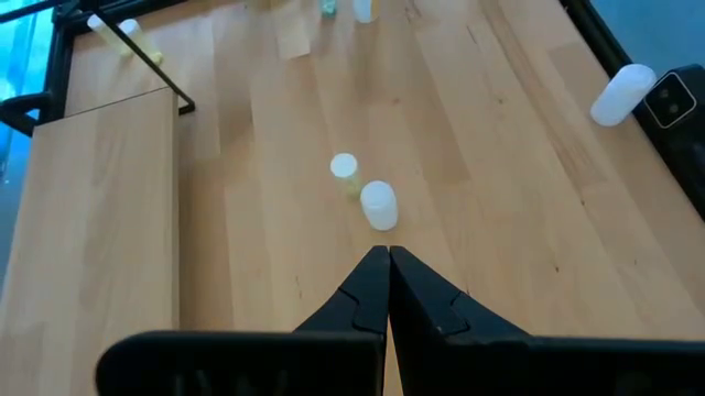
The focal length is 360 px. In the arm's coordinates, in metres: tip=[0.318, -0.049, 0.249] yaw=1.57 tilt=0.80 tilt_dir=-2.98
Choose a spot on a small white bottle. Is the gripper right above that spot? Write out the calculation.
Small white bottle: pixel (632, 83)
Where the gripper would land: (411, 334)
Gap right in the image ≈ 0.224 m
Gap up in the image ≈ 0.214 m
Image right, in the arm's axes = (cos(yaw), sin(yaw)) = (cos(1.57), sin(1.57)) = (0.001, 1.000)
Image up, in the arm's axes = (-sin(yaw), cos(yaw)) = (-1.000, 0.001)
Move = gap right × image right + gap up × image up = 0.224 × (0.001, 1.000) + 0.214 × (-1.000, 0.001) = (-0.214, 0.224) m
Target = tip + move = (0.318, -0.049) + (-0.214, 0.224) = (0.104, 0.175) m
Length of the move = √((-0.214)² + 0.224²) = 0.310 m
Lined up (within 0.02 m)? 0.310 ≥ 0.02, so no
